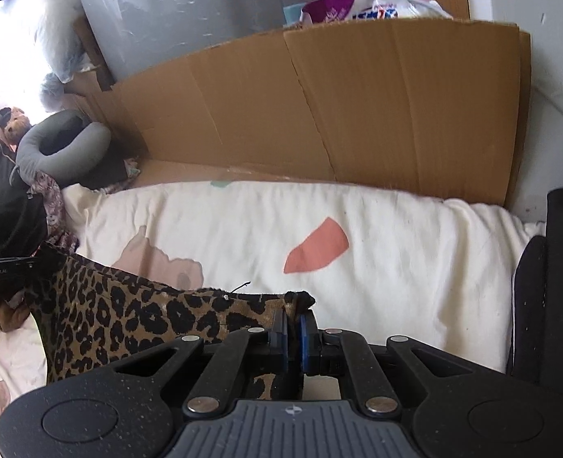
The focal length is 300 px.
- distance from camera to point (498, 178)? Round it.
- about 10 inches
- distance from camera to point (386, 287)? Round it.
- about 10 inches
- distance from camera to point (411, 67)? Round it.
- about 9 inches
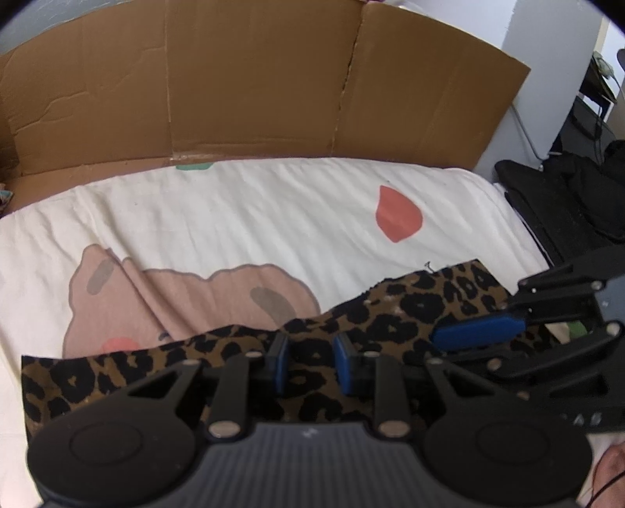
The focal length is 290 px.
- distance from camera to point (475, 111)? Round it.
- about 11 inches
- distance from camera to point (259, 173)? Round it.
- about 11 inches
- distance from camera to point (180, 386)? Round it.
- about 3 inches
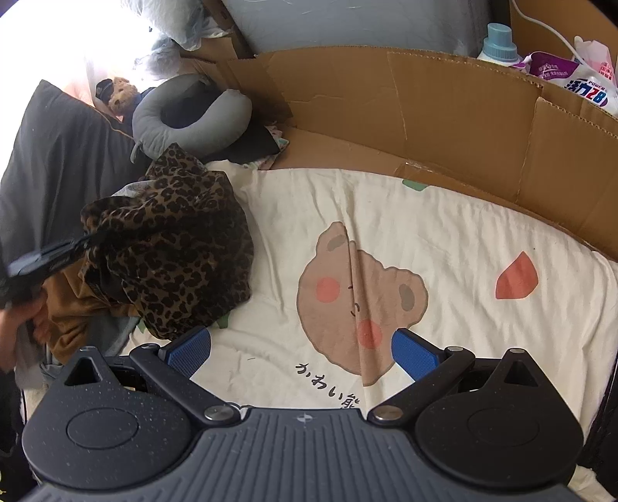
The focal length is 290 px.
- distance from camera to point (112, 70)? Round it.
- about 19 inches
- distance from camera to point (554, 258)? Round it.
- about 12 inches
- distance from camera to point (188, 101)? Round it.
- about 22 inches
